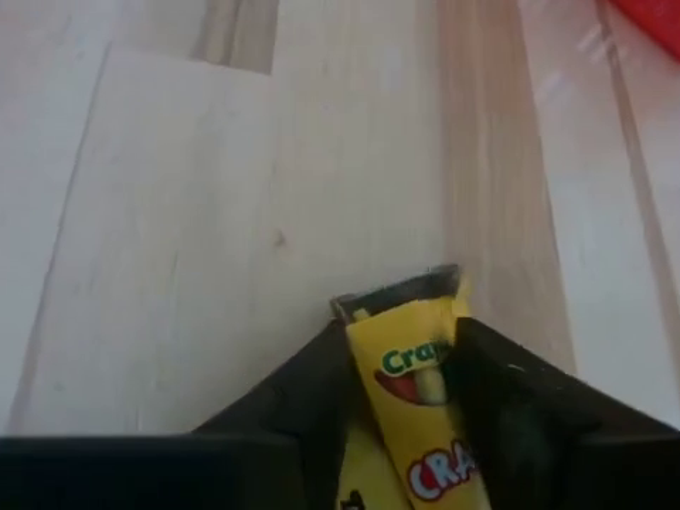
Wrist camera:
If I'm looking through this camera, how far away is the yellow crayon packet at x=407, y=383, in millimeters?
It's roughly 81 millimeters from the lens.
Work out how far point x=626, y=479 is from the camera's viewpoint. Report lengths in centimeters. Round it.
4 centimeters from the camera.
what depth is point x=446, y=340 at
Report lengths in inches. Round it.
3 inches from the camera.
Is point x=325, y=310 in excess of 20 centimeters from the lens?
No.
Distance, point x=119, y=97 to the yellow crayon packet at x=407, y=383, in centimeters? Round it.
Straight line: 8 centimeters.
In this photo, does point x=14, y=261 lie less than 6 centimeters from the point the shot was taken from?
No.
